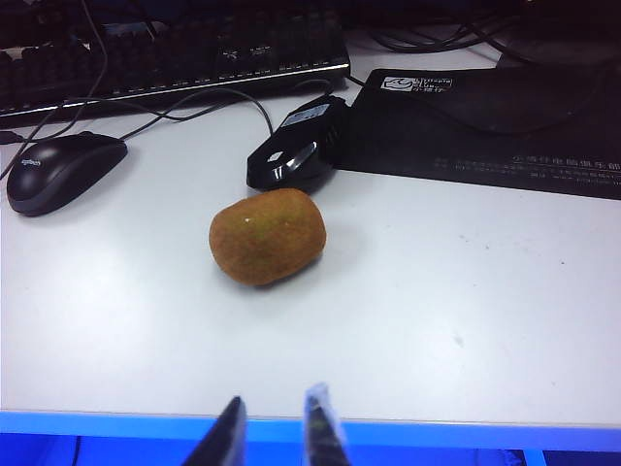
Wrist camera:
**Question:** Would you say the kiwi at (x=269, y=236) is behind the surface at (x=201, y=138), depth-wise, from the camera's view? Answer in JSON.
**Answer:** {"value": false}

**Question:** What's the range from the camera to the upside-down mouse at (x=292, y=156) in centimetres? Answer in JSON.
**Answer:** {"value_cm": 31.6}

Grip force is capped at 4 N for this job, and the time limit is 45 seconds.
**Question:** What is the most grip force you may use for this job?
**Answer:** I may use at most 4 N of grip force.

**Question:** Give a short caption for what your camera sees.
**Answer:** Brown kiwi on a computer desk

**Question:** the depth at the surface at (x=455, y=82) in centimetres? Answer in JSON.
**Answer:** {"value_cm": 47.3}

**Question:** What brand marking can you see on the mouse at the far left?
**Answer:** The mouse at the far left has a Logitech logo on it.

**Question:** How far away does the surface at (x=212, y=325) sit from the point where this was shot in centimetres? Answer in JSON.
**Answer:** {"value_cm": 26.3}

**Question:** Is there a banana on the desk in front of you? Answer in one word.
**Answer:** No

